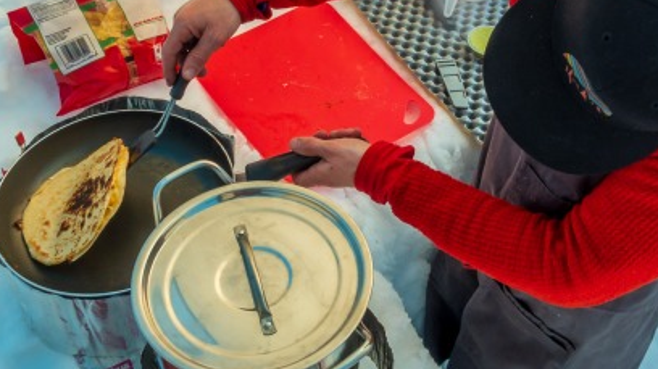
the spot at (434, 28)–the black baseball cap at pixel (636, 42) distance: 0.69 m
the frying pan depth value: 1.01 m
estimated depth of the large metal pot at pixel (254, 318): 0.74 m
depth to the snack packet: 1.19 m
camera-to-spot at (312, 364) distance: 0.70 m
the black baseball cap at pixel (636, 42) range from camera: 0.74 m
